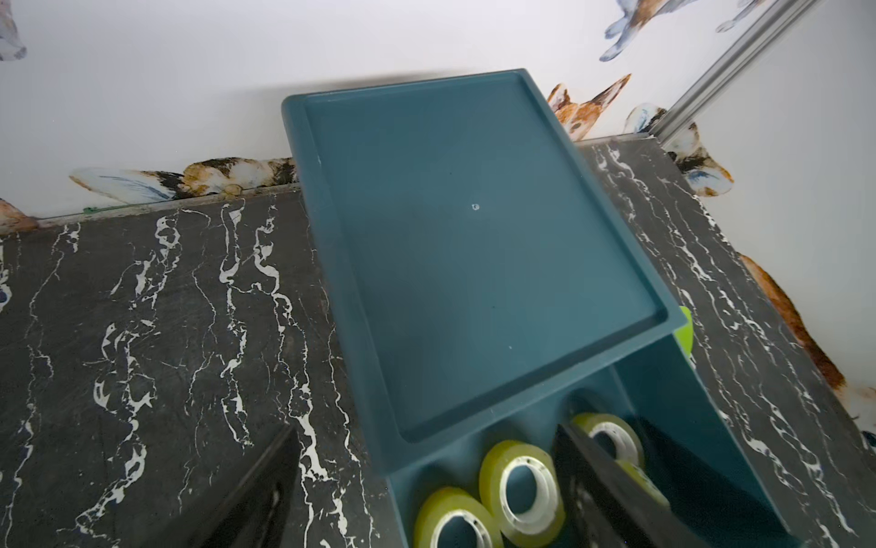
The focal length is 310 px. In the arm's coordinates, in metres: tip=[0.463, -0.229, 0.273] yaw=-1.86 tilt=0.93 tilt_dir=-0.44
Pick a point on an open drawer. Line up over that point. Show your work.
Open drawer: pixel (663, 394)
Where the gripper would land: (411, 437)
Gap right in the image ≈ 0.171 m
Gap up in the image ≈ 0.019 m
Image right, in the arm's axes = (cos(yaw), sin(yaw)) = (cos(-1.86), sin(-1.86)) = (-0.285, -0.958)
Image up, in the arm's axes = (-sin(yaw), cos(yaw)) = (0.958, -0.285)
Move = gap right * image right + gap up * image up = 0.171 * (-0.285, -0.958) + 0.019 * (0.958, -0.285) = (-0.031, -0.169) m
Target = tip + move = (0.463, -0.229) + (-0.031, -0.169) = (0.432, -0.398) m
Distance to move = sqrt((-0.031)^2 + (-0.169)^2) = 0.172 m
Lined up before moving (within 0.02 m)? 0.172 >= 0.02, so no
